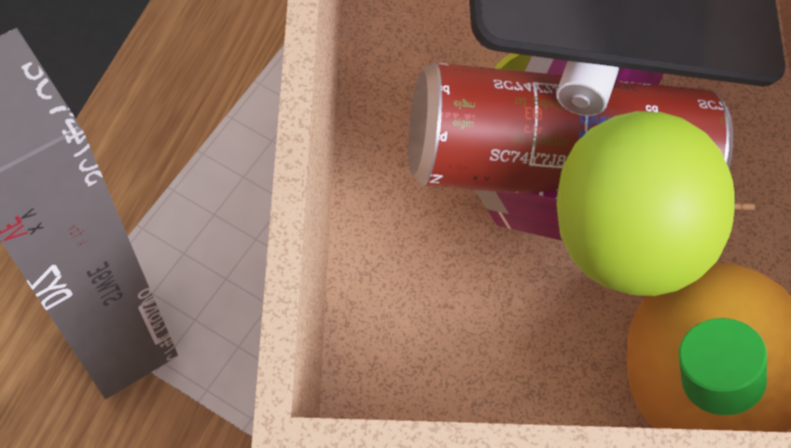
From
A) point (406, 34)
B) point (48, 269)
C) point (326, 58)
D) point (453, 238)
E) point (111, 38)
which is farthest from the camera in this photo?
point (111, 38)

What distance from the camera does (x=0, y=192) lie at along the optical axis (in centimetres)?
34.5

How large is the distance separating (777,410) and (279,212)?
0.722 ft

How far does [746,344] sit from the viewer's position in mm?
423

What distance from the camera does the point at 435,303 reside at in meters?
0.538

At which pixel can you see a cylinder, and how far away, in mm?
[723,366], 420 mm

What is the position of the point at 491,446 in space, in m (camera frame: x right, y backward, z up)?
(0.028, -0.338, -0.066)

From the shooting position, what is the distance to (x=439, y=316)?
53.6 cm

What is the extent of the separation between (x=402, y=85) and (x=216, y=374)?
7.06 inches

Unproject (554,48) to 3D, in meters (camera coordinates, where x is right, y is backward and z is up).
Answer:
(0.063, -0.449, 0.069)

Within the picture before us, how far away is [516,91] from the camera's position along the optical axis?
18.71 inches

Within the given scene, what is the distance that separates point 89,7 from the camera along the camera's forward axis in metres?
1.353

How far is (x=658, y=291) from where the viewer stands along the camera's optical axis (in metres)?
0.437

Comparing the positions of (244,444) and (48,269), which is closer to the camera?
(48,269)

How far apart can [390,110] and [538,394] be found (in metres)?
0.165

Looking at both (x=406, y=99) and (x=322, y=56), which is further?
(x=406, y=99)

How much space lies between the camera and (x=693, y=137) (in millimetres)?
426

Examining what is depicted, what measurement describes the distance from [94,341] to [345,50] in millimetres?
219
